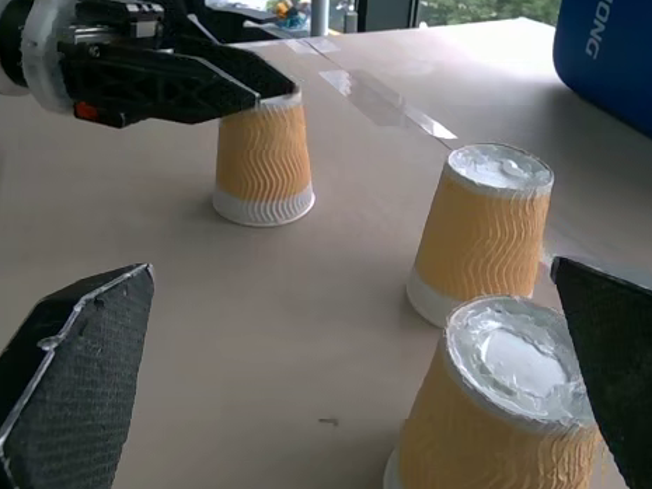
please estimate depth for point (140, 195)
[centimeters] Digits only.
40.1
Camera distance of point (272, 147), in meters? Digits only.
0.350
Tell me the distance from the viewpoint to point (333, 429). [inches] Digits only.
9.8
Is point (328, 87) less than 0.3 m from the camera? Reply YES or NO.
NO
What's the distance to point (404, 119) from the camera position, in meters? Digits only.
0.531
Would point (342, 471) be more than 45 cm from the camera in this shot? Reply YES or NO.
NO
